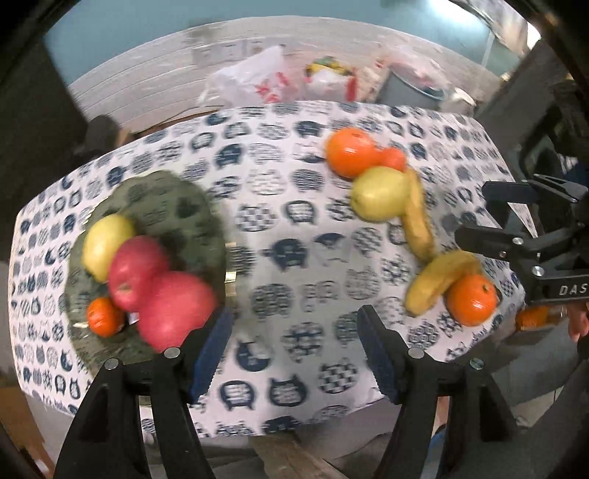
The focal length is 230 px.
Of the spot at pixel (298, 61) and the spot at pixel (395, 190), the more distant from the viewpoint is the spot at pixel (298, 61).
With the spot at pixel (172, 313) set to zero depth, the spot at pixel (294, 419) sits at 3.5 cm.
The spot at pixel (226, 418) lies at roughly 16.8 cm from the camera.
From the viewpoint of this photo, the spot at pixel (293, 377) is 18.4 cm away.
Relative to the camera, the spot at pixel (358, 186) sits at a depth of 22.8 cm.
